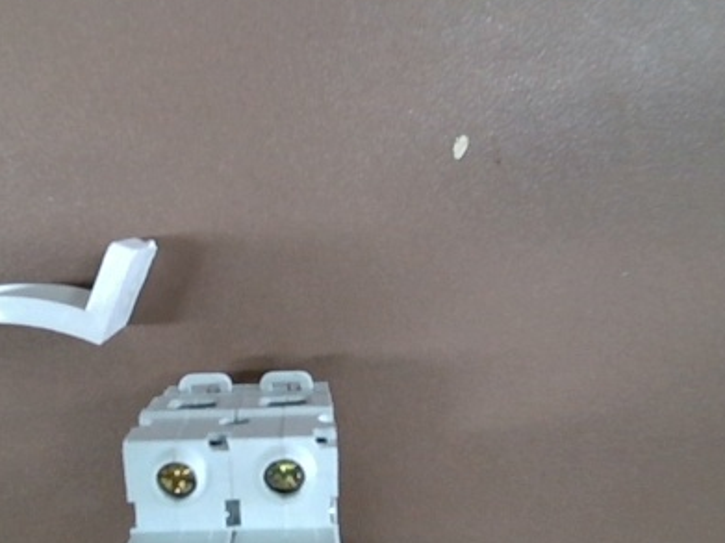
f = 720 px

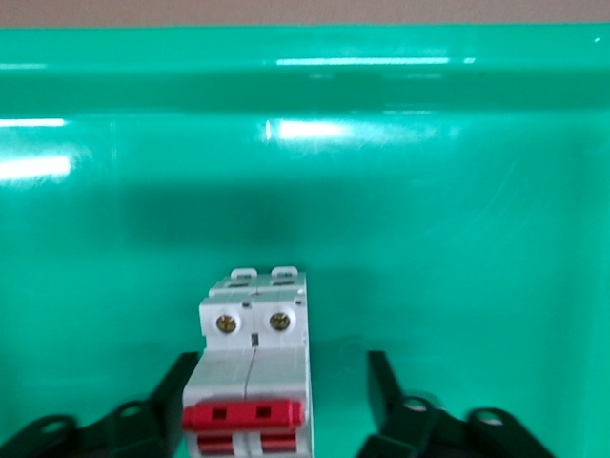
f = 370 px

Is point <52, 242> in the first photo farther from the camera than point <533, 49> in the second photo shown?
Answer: yes
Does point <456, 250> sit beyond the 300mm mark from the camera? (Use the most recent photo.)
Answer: no
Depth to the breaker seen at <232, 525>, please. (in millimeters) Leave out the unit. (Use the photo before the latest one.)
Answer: 122
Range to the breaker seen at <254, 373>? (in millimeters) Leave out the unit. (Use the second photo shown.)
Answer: 113
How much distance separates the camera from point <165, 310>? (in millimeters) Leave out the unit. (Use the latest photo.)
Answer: 167
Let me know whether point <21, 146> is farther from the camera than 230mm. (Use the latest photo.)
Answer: no
